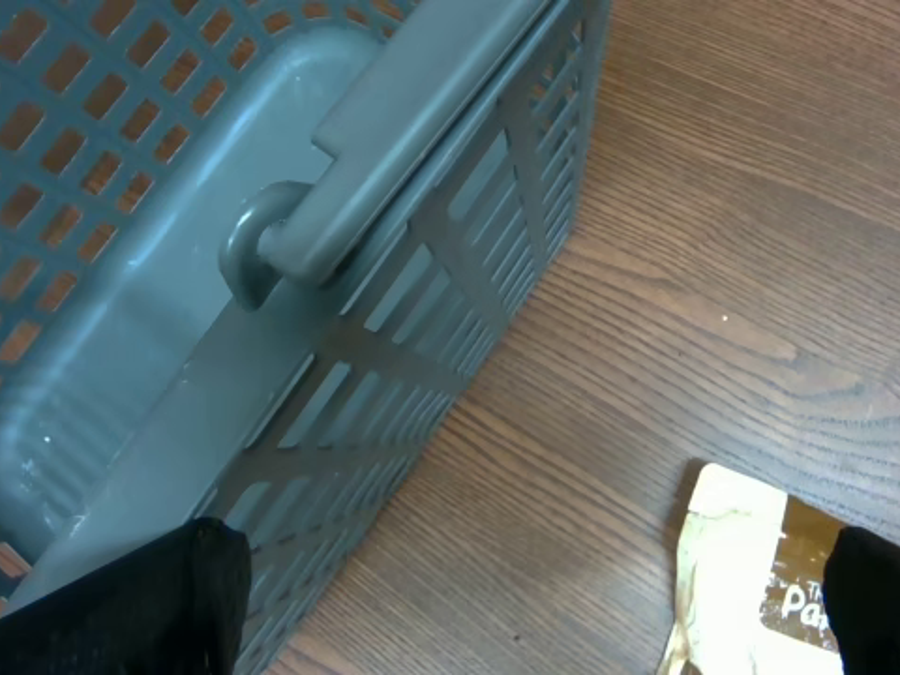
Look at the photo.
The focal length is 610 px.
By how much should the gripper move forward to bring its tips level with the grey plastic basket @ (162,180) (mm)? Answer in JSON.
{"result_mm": 307}
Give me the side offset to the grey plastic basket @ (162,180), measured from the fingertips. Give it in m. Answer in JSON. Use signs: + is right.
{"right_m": -0.227}
